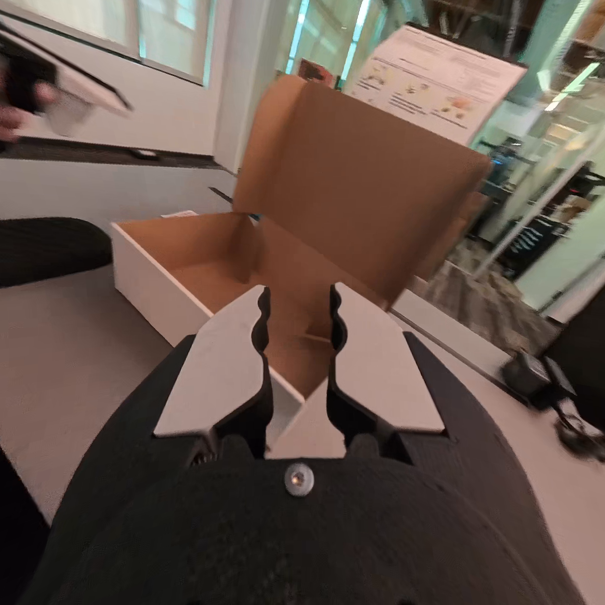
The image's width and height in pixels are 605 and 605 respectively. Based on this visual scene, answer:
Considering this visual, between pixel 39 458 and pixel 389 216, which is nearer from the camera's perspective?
pixel 39 458

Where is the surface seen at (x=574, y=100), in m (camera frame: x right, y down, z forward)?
(3.857, -2.873, 3.602)

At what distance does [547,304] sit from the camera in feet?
11.249

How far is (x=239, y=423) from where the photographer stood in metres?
0.068

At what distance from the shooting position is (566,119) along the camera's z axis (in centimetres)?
378.9

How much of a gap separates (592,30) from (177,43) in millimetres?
4965

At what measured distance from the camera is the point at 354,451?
0.058 meters

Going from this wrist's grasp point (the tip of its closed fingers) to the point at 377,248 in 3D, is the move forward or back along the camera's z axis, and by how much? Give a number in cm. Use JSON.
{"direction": "forward", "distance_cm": 27.7}

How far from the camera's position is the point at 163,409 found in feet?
0.222

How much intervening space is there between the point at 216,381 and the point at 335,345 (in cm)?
5.0

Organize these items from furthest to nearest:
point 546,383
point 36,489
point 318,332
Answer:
point 546,383 → point 318,332 → point 36,489

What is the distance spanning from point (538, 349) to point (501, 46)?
5.253 meters

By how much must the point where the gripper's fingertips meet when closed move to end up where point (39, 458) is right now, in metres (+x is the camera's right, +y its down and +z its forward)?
(-0.218, 0.138, 0.067)

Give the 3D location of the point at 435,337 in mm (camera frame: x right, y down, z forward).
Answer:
(308, 82, 589)

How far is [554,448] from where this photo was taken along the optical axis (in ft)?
1.479

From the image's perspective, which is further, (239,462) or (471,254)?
(471,254)

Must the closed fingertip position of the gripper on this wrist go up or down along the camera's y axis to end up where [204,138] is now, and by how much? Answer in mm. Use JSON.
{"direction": "up", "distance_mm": 2072}

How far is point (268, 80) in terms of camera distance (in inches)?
119.28

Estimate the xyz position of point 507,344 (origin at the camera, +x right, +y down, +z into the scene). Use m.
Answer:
(1.924, 0.392, 2.383)

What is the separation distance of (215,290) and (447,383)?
16.19 inches

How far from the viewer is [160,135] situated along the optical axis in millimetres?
2798

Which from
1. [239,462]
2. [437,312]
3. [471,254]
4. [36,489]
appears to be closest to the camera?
[239,462]

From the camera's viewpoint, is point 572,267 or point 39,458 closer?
point 39,458

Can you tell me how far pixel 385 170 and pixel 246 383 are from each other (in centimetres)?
40.5

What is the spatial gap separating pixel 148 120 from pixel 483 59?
3.194 metres

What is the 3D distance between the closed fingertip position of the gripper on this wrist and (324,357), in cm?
28.5

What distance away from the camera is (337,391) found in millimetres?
72
